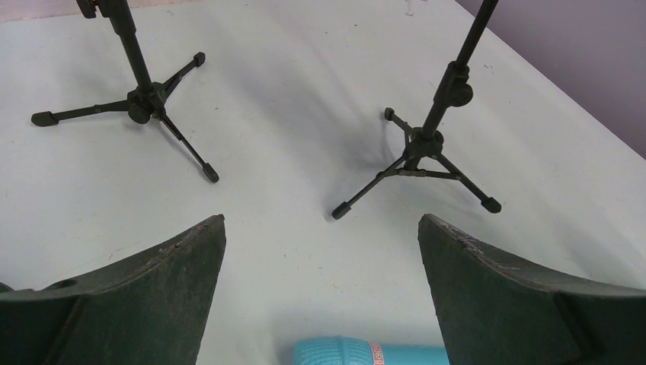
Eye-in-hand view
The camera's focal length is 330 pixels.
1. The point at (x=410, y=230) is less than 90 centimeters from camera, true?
Yes
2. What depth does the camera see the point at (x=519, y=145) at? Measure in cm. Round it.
49 centimeters
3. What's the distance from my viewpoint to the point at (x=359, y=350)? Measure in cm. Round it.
26 centimeters
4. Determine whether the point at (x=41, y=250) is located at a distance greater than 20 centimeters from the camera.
Yes
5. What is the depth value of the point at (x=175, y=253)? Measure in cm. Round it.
10 centimeters
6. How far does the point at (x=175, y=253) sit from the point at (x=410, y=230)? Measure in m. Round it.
0.31 meters
